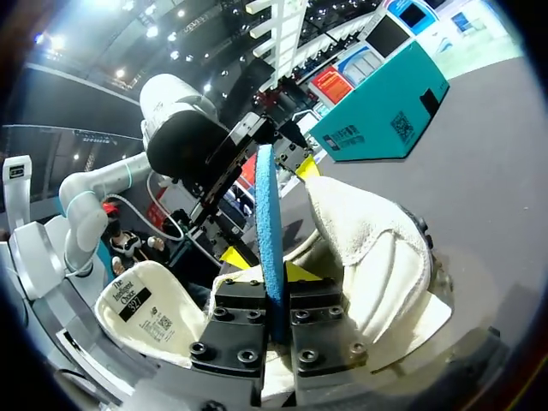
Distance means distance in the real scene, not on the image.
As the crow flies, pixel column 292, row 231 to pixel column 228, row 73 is six hundred sixty-four centimetres.
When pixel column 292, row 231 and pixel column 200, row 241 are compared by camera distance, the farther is pixel column 200, row 241.
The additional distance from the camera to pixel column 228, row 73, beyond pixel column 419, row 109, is four hundred eighty-five centimetres.
